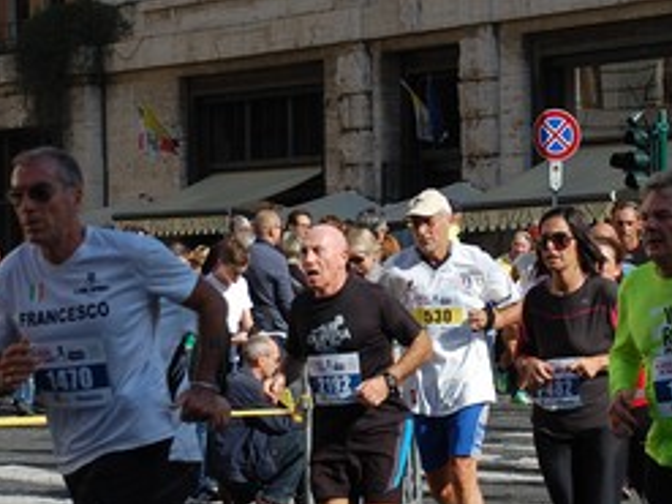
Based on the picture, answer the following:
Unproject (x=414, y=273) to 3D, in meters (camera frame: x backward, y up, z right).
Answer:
(-10.78, -0.10, 0.37)

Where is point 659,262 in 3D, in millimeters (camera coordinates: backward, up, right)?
(-7891, -37, 1103)

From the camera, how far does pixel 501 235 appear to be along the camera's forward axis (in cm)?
3029

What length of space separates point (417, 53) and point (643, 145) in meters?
7.95

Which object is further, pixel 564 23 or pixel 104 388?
pixel 564 23

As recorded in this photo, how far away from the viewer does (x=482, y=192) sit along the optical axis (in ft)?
101

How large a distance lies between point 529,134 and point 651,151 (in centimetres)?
504

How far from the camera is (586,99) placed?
3065cm

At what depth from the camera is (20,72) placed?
39983 millimetres

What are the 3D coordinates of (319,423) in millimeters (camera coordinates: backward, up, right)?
(-9851, -726, -69)

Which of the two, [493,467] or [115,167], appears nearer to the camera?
[493,467]

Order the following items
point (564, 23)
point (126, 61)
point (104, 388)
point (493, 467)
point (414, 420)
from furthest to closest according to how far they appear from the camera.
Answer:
point (126, 61), point (564, 23), point (493, 467), point (414, 420), point (104, 388)

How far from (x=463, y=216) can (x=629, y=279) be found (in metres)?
21.5

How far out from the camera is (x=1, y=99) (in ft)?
137

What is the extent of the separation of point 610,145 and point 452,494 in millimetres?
20059

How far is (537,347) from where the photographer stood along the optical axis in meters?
9.88

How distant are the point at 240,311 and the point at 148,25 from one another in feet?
74.8

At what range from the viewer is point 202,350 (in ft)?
24.3

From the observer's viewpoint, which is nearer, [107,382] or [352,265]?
[107,382]

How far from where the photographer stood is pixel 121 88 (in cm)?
3889

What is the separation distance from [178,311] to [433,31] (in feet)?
82.1

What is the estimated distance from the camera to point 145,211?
120 ft

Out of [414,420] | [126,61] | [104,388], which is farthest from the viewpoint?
[126,61]
